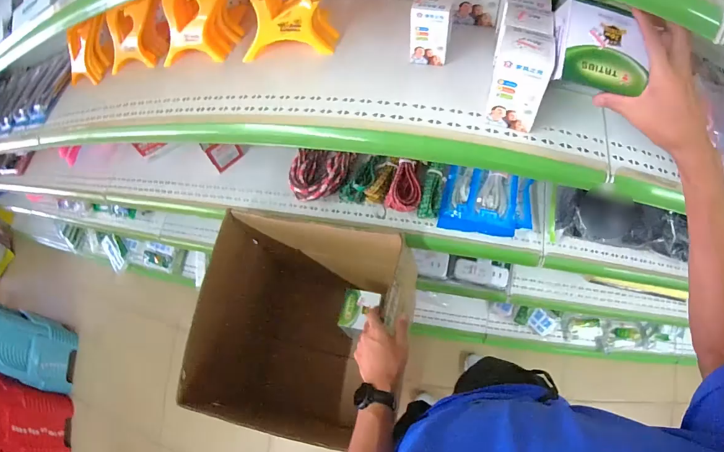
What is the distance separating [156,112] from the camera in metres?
0.589

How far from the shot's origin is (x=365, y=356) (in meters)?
0.588

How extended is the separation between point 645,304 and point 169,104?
4.673 feet

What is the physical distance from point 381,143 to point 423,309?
1018mm

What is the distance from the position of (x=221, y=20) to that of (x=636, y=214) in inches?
36.21

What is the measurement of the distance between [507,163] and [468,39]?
0.260m

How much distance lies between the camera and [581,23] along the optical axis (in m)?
0.311

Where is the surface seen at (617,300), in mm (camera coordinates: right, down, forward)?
(821, 232, 1014)

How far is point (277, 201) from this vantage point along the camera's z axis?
876mm

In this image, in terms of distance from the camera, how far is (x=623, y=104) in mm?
306

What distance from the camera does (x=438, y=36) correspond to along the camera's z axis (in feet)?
1.601

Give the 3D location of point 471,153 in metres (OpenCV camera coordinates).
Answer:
(0.135, -0.094, 0.465)

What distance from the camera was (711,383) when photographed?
8.52 inches

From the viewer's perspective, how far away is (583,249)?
72.2 centimetres

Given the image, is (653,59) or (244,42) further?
(244,42)

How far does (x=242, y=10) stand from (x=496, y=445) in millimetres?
852

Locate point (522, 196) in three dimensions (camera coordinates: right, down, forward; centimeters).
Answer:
(33.6, -6.6, 75.5)

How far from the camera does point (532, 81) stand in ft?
1.234

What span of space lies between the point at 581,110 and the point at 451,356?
1409mm
